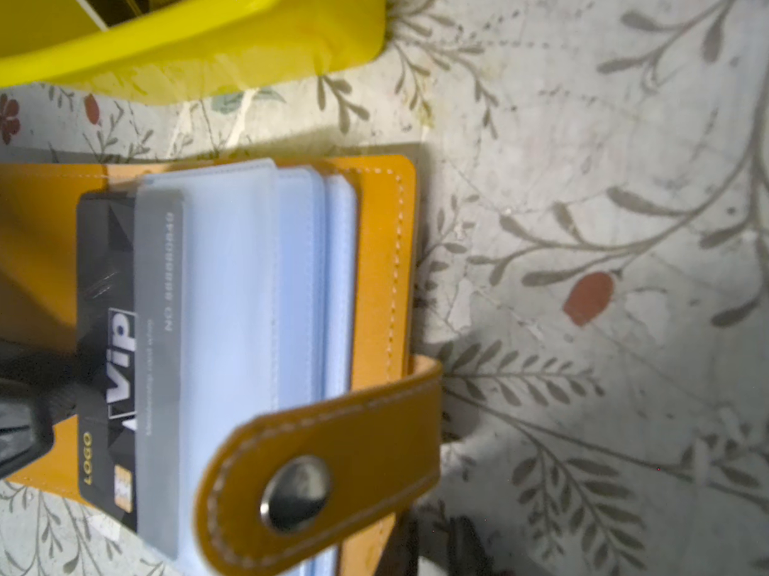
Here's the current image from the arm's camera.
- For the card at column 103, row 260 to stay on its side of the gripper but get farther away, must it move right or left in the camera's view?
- left
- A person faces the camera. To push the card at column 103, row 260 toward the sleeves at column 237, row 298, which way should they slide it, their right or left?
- left
